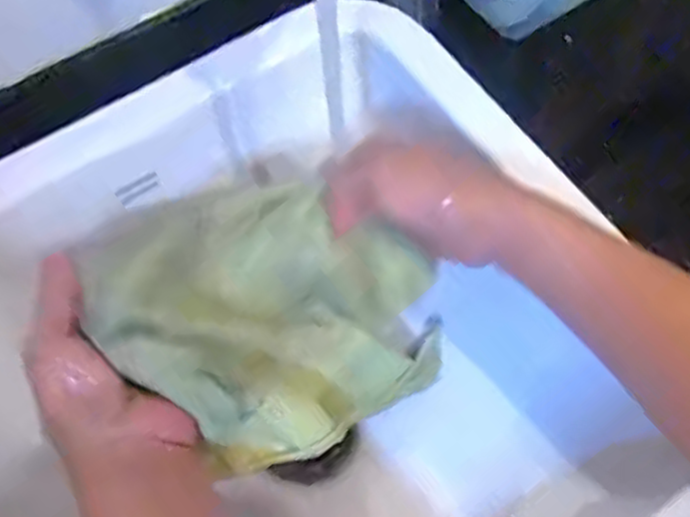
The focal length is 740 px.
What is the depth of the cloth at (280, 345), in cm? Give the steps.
Endpoints: (80, 326), (440, 328)
True span ≈ 19.8 cm
Span in pixels = √((440 − 80)² + (328 − 326)²) = 360 px
Depth = focal length × true span ÷ span in pixels = 740 × 19.8 ÷ 360 = 40.7 cm
